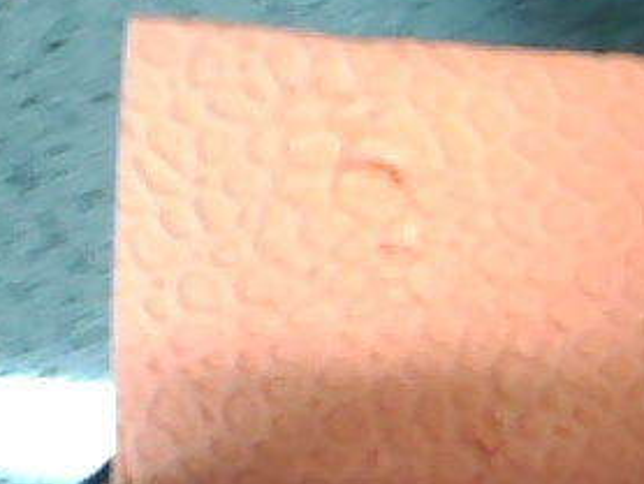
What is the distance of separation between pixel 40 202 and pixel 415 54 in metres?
0.156

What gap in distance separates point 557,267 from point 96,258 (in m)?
0.155

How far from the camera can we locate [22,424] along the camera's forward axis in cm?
24.1

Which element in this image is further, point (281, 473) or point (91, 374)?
point (91, 374)

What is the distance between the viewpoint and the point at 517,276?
94mm

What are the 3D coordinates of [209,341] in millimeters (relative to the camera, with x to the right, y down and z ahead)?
(-10, 9, 100)

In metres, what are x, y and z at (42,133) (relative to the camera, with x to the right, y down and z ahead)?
(-0.056, -0.022, 0.236)

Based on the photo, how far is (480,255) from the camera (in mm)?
94

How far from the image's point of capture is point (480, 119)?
94mm

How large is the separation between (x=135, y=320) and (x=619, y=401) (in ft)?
0.138

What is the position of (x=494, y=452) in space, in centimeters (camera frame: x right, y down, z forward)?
(1.5, 1.8, 9.6)

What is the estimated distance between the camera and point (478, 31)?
21.2cm

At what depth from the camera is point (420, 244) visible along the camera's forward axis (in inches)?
3.74

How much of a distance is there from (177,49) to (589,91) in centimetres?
3.5

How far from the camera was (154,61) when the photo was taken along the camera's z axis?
9.9cm

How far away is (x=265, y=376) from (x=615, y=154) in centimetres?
3.5

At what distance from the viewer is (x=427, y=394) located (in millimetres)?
96

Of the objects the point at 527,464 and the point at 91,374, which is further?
the point at 91,374

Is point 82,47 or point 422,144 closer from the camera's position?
point 422,144

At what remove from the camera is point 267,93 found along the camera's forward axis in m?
0.098
